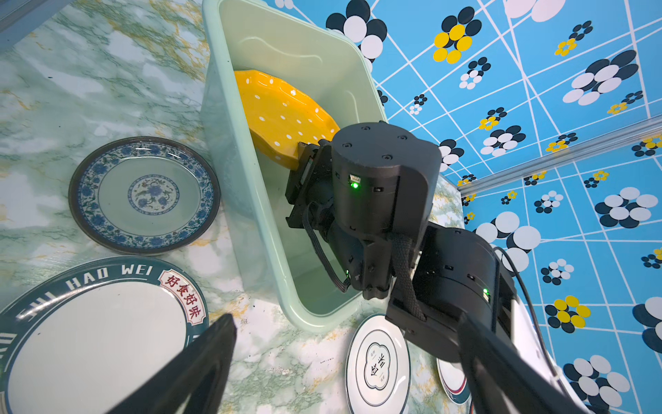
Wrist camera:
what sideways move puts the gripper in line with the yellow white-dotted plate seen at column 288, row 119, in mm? 82 millimetres to the left
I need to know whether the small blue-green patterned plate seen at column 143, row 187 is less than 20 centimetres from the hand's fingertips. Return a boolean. False
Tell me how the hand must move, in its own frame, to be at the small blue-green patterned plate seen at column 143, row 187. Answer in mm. 270 millimetres to the left; 45 millimetres down; 222 millimetres forward
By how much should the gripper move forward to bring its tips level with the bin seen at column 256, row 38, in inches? Approximately 12.4 inches
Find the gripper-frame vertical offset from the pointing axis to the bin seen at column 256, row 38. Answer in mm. 124 millimetres up
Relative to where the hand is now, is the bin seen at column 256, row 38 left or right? Left
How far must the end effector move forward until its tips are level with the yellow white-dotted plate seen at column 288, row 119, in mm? Approximately 303 millimetres
